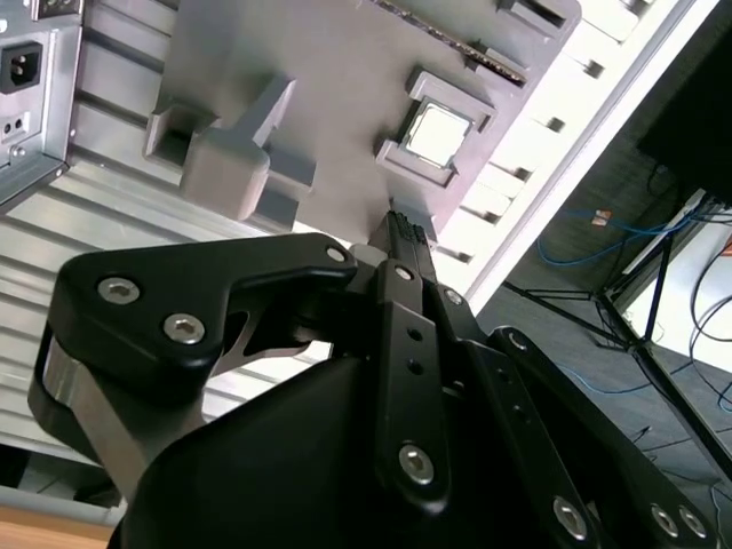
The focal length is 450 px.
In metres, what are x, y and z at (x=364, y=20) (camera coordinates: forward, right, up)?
(0.269, -0.001, 0.151)

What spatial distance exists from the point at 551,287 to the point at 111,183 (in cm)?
139.6

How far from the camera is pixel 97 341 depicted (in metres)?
0.07

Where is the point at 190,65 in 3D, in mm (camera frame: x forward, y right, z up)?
(281, -110, 129)

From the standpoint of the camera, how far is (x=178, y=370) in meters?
0.07

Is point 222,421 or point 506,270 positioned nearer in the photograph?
point 222,421

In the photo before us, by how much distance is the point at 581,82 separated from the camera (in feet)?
0.97

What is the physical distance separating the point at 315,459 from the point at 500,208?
0.31m

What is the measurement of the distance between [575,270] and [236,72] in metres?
1.38

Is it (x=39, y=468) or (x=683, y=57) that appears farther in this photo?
(x=39, y=468)

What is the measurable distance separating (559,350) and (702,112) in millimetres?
863

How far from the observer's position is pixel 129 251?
0.08m

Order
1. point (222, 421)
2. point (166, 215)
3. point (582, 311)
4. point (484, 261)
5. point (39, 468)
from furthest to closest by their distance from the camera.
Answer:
1. point (39, 468)
2. point (582, 311)
3. point (484, 261)
4. point (166, 215)
5. point (222, 421)

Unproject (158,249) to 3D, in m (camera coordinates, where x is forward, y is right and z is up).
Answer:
(0.087, -0.040, 0.004)

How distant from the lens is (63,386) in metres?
0.08

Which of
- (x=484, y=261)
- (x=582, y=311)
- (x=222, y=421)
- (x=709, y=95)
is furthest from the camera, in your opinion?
(x=582, y=311)

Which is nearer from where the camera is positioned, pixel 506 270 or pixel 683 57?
pixel 506 270

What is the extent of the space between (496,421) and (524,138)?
11.04 inches

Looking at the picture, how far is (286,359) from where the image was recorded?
1.417 ft

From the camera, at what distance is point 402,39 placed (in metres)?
0.28

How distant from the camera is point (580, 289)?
147.6cm

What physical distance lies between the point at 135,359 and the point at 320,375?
31mm

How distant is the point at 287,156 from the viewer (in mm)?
309
